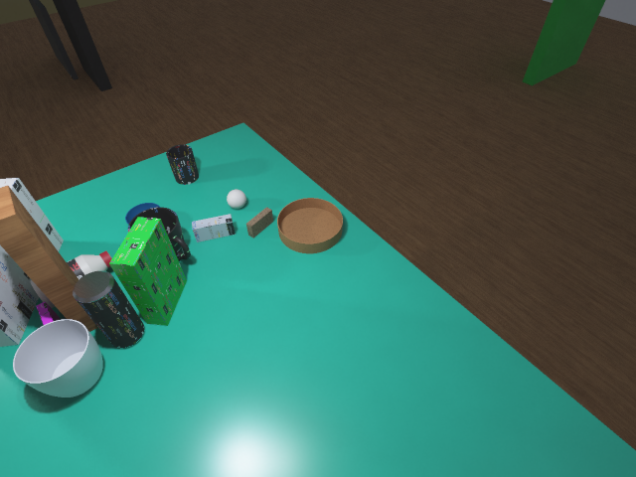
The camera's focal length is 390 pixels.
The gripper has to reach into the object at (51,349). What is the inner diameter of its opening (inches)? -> 4
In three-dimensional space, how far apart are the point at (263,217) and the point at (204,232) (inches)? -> 5
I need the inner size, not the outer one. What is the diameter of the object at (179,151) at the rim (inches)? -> 2
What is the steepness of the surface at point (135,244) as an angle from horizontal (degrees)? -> 0
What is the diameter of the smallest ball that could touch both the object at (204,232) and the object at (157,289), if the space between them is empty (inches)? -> 4
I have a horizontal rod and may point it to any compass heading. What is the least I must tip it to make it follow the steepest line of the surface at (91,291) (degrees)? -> 1
